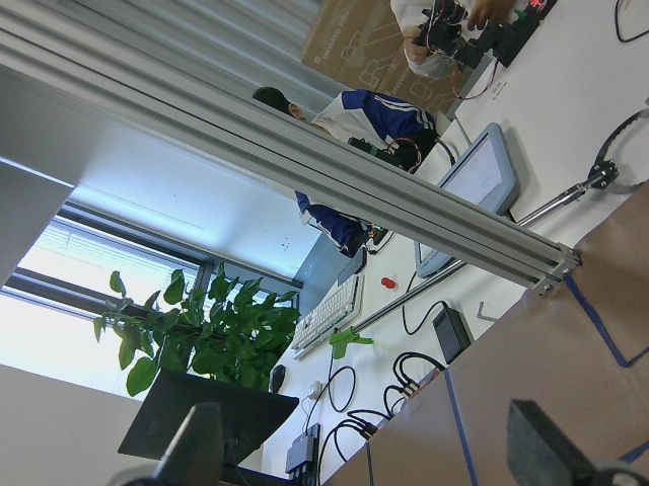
the spot at pixel (x=601, y=291) or the spot at pixel (x=565, y=17) farther away: spot at pixel (x=565, y=17)
the spot at pixel (x=34, y=438) depth (millimeters): 2204
depth to the spot at pixel (x=158, y=405) (millimeters): 1057
camera-to-spot at pixel (x=140, y=426) distance (millimeters): 1126
the spot at pixel (x=345, y=452) distance from viewpoint (millimeters): 1012
